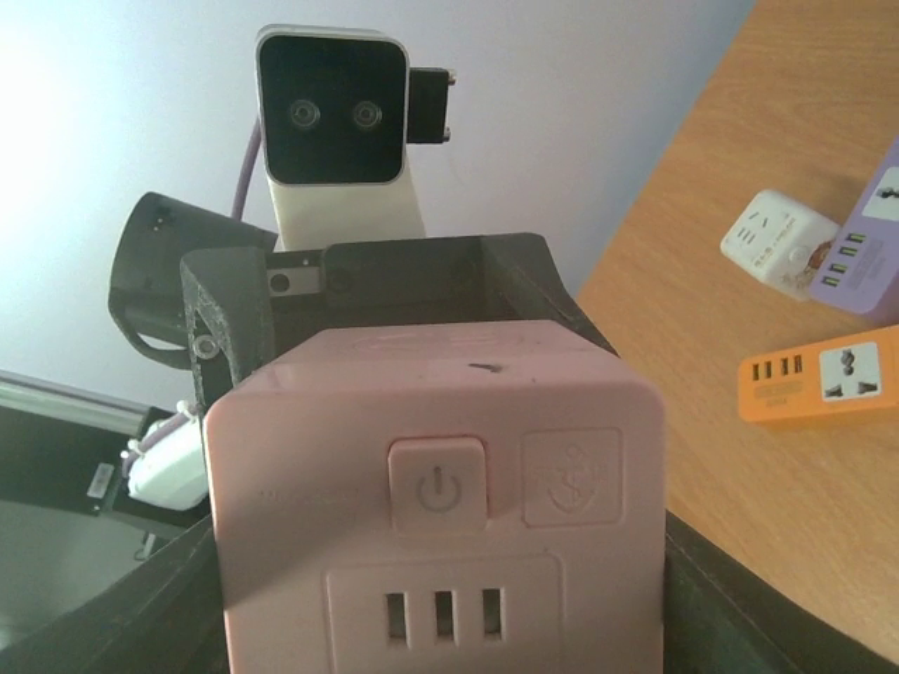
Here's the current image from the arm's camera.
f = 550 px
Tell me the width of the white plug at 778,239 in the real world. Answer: Close to 2.5 in.
